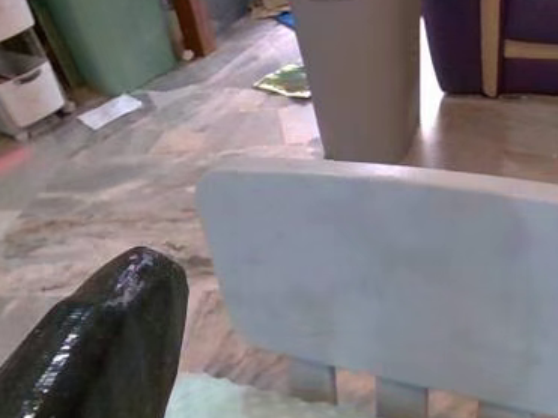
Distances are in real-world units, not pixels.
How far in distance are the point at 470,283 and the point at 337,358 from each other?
0.15 meters

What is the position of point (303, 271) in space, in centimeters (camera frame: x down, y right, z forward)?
(5.2, 2.0, 50.4)

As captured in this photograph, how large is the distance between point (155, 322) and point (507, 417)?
0.46 metres

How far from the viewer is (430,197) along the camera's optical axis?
42.0 cm

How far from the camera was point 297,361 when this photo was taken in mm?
563

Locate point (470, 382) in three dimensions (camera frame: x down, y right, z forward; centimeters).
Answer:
(14.0, 15.4, 47.6)

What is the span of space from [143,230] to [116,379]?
157.3cm

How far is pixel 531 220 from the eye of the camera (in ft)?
1.28

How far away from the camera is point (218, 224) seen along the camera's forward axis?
20.76 inches

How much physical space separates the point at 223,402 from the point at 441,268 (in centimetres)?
24.0

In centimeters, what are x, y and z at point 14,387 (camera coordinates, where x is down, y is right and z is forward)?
(1.9, -2.8, 6.7)

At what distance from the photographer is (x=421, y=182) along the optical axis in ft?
1.38

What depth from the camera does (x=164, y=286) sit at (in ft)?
0.31

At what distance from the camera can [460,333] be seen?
0.46 m

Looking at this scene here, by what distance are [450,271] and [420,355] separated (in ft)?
0.30

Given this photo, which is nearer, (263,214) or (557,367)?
(557,367)

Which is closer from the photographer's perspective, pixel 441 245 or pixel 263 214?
pixel 441 245

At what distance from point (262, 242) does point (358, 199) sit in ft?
0.34

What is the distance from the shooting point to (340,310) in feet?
1.65

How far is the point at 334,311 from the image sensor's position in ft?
1.67
